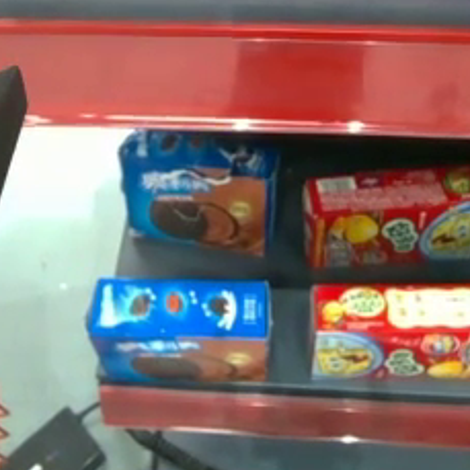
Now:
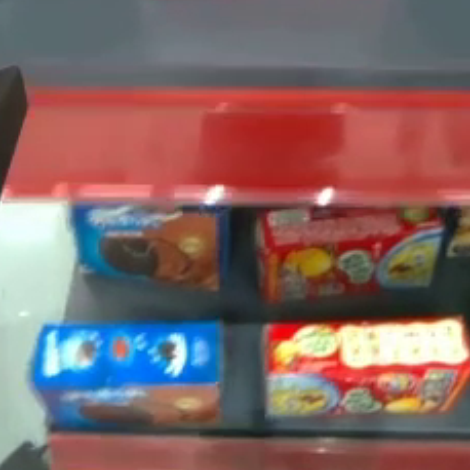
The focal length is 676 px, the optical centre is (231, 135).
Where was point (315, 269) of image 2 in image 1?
[360, 236]
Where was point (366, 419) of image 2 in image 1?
[409, 382]
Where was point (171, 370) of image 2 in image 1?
[223, 324]
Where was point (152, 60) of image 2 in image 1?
out of view
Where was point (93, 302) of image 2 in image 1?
[142, 264]
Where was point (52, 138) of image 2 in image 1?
[147, 69]
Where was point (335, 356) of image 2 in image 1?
[381, 316]
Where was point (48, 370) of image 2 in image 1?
[104, 321]
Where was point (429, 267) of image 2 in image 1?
out of view
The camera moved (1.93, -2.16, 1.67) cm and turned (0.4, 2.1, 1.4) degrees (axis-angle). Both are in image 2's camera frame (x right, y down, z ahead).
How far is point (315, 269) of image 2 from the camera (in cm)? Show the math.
Same point in image 1: (360, 236)
Lens distortion: small
Corrected for the turn = (360, 236) rotated by (-0.4, -2.1, -1.4) degrees = (337, 237)
Disparity in y = 237 - 269 = -32 px
Pixels from centre = 237 - 135 = 102 px
Depth = (focal length * move down - pixels from centre * move ahead) / disparity = (676 * (-2.16) - 102 * 1.67) / (-32) = (-1460.16 - 170.34) / (-32) = -1630.5 / (-32) = 51.0 cm
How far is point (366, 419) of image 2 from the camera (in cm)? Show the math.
Same point in image 1: (409, 382)
Lens distortion: small
Corrected for the turn = (409, 382) rotated by (-0.4, -2.1, -1.4) degrees = (389, 381)
Disparity in y = 381 - 419 = -38 px
Pixels from centre = 381 - 135 = 246 px
Depth = (focal length * move down - pixels from centre * move ahead) / disparity = (676 * (-2.16) - 246 * 1.67) / (-38) = (-1460.16 - 410.82) / (-38) = -1870.98 / (-38) = 49.2 cm
